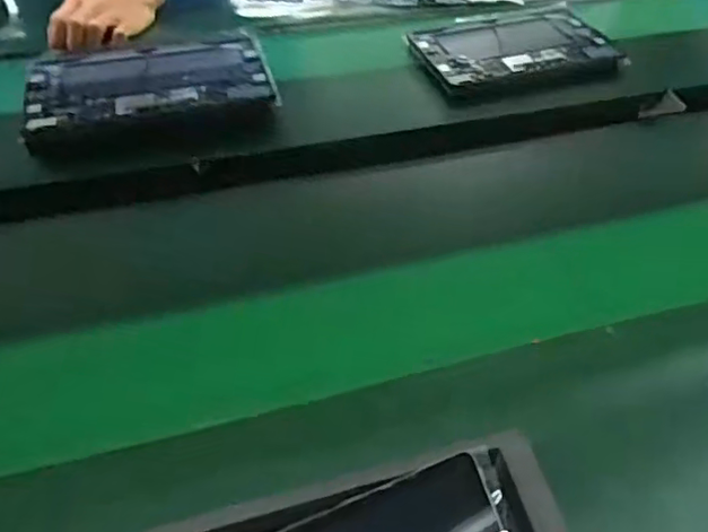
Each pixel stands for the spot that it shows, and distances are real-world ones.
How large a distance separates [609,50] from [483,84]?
0.601 feet

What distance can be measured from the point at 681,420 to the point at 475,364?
168 mm

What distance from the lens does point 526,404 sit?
49.0 centimetres

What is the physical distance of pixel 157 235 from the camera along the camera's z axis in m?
0.703

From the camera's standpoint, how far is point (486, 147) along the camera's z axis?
80.8 cm

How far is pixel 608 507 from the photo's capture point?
0.457 m

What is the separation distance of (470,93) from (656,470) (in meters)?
0.504

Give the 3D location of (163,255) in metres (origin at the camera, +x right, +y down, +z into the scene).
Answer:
(-0.182, -0.007, 0.719)

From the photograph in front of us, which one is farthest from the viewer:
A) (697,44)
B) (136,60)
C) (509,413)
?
(697,44)

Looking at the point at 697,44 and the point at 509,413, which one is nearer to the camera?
the point at 509,413

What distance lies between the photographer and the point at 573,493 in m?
0.464

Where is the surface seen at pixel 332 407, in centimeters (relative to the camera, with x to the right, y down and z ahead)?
(-1.2, 10.2, 48.0)

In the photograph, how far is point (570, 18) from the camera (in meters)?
0.915

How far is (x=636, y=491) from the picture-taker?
45.9 centimetres

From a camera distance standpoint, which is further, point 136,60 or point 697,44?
point 697,44

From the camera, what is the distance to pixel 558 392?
1.611ft

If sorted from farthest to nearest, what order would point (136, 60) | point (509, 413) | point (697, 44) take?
point (697, 44) > point (136, 60) > point (509, 413)

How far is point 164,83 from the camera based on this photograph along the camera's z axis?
84.2 cm

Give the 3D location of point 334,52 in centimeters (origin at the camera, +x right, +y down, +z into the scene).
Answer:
(-1.6, -27.7, 91.7)

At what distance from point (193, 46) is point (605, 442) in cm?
67.7

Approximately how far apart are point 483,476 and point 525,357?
15.4 cm

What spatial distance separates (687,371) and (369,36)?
62.8cm
